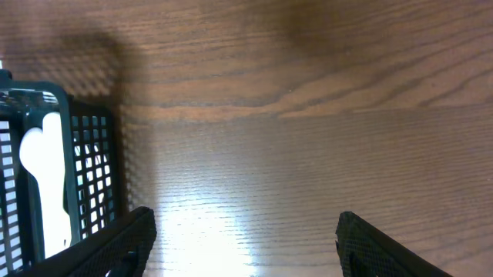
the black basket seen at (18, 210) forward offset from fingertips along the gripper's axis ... 13.2 cm.
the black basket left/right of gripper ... Left.
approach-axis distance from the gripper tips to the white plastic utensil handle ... 16.3 cm.
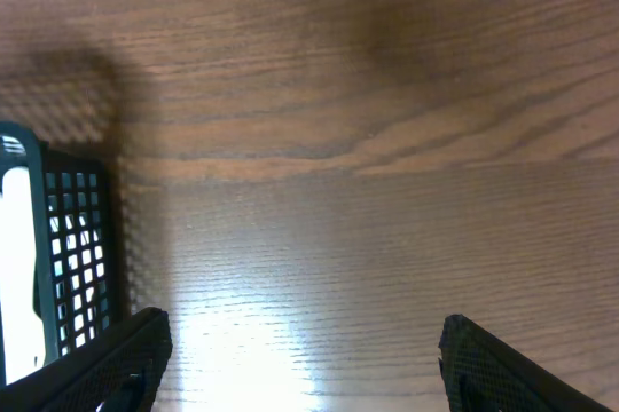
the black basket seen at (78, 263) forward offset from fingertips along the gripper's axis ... 11.3 cm.
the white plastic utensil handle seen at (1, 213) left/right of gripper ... Left.
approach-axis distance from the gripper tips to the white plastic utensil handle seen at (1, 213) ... 16.3 cm.
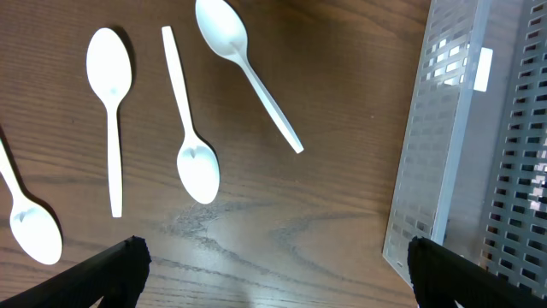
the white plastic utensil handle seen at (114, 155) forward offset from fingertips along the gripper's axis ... 15.8 cm.
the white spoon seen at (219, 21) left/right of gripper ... Left.
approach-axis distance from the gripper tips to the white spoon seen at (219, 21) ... 21.2 cm.
